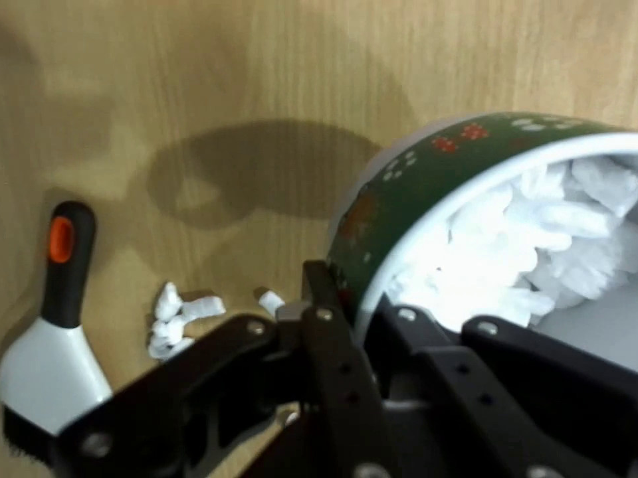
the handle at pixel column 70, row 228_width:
3.2 centimetres
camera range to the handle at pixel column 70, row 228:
36.9 centimetres
